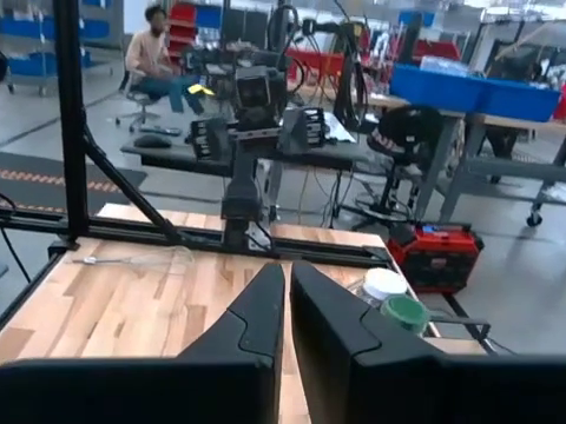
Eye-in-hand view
- please estimate depth for pixel (109,193)
- 2.55 m
- Say the depth of pixel (540,197).
- 3.37 m
- Is pixel (51,171) more than 6 m from where the picture was taken? Yes or no?
- no
